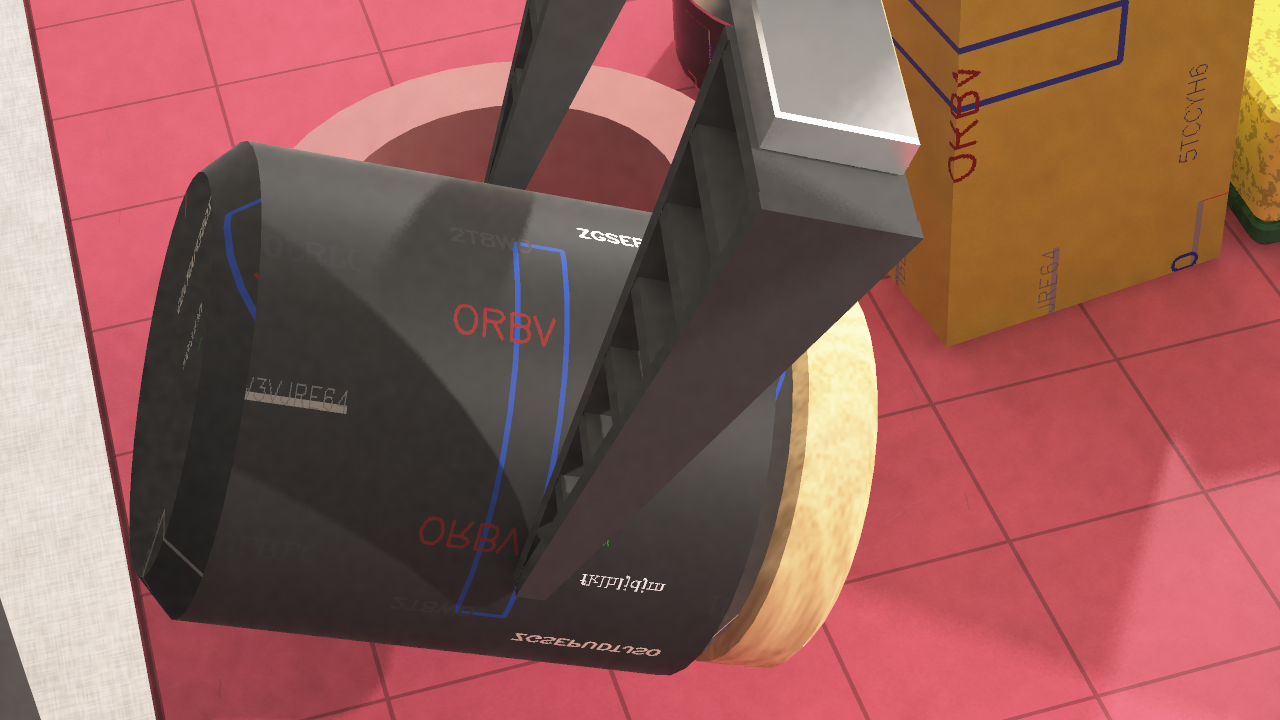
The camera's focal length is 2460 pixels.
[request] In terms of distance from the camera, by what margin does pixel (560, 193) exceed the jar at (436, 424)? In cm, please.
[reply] 20.6cm
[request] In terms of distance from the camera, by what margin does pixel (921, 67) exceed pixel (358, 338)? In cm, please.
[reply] 16.1cm
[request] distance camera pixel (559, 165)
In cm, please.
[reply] 56.7cm
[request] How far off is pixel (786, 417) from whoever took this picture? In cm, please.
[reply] 38.9cm
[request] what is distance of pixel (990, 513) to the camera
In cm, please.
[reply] 52.0cm
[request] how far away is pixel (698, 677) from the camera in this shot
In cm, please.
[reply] 49.1cm
